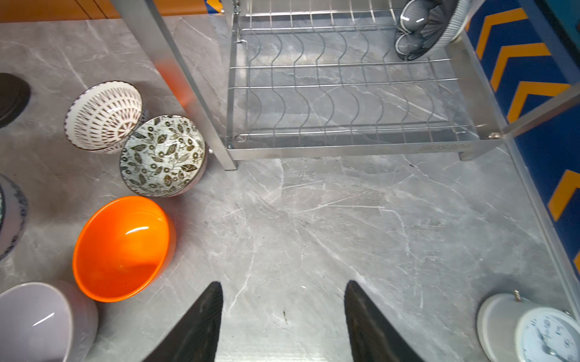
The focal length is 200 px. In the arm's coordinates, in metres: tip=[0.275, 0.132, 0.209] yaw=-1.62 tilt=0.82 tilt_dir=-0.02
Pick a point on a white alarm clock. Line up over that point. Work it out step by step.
White alarm clock: pixel (524, 331)
Going straight down, the gripper lands at: (290, 269)
Gap right in the picture ≈ 0.248 m
Gap up in the picture ≈ -0.052 m
Picture right, in the arm's axes = (cos(yaw), sin(yaw)) = (cos(-1.62), sin(-1.62)) = (-0.049, -0.999)
Picture up, in the arm's axes = (-sin(yaw), cos(yaw)) = (0.999, -0.049)
Move = gap right × picture right + gap up × picture up = 0.248 × (-0.049, -0.999) + (-0.052) × (0.999, -0.049) = (-0.064, -0.245) m
New position = tip + move = (0.275, 0.132) + (-0.064, -0.245) = (0.211, -0.113) m
Distance to move = √((-0.064)² + (-0.245)²) = 0.253 m
Lined up before the move (within 0.02 m)? 0.253 ≥ 0.02, so no
